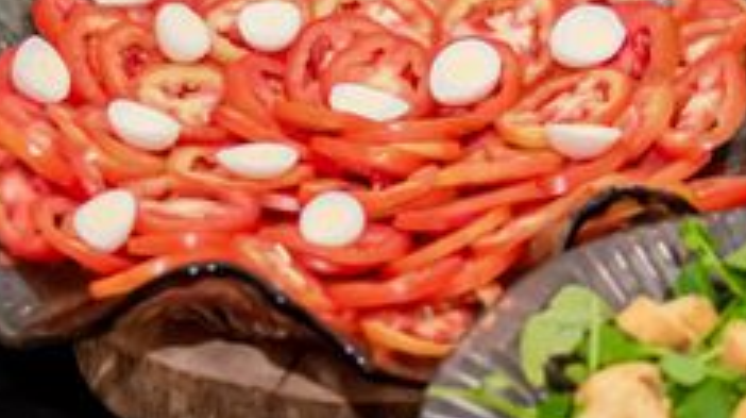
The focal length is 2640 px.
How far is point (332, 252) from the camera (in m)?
1.202
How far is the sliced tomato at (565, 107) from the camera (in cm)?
129.9
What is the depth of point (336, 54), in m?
1.331
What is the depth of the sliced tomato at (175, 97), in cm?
132.5
